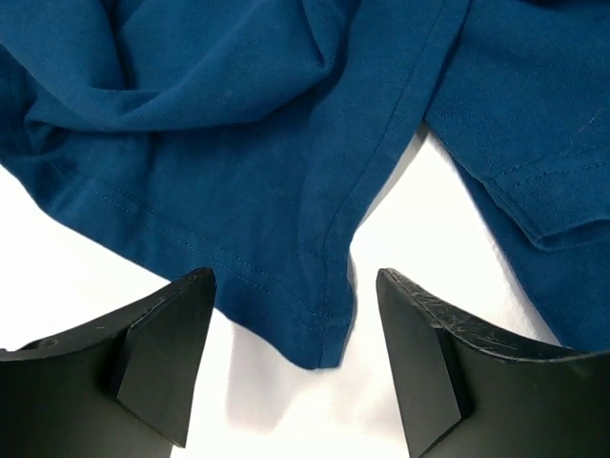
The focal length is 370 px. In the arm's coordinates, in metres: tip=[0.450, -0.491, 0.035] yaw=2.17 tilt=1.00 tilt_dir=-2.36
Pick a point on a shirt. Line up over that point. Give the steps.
Shirt: pixel (325, 334)
Going straight down, the gripper lands at: (297, 274)
Gap right in the image ≈ 0.011 m
Gap up in the image ≈ -0.025 m
Image right, in the arm's axes = (cos(yaw), sin(yaw)) = (cos(2.17), sin(2.17)) = (-0.564, 0.826)
Image up, in the arm's axes = (-sin(yaw), cos(yaw)) = (-0.826, -0.564)
Move = gap right · image right + gap up · image up = 0.011 · (-0.564, 0.826) + (-0.025) · (-0.826, -0.564) = (0.014, 0.023) m
New position = tip + move = (0.450, -0.491) + (0.014, 0.023) = (0.464, -0.468) m
Length of the move = √(0.014² + 0.023²) = 0.027 m
Lined up before moving (within 0.02 m)? 0.027 ≥ 0.02, so no
